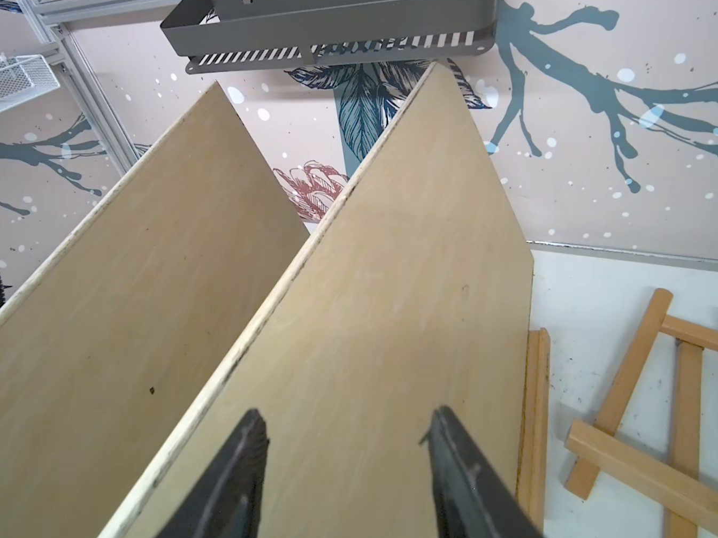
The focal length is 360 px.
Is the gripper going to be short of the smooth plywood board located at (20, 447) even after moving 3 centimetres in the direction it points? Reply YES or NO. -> YES
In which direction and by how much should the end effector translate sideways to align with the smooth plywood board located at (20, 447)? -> Left: 0.166 metres
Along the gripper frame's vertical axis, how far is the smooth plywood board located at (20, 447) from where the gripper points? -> Down: 0.089 metres
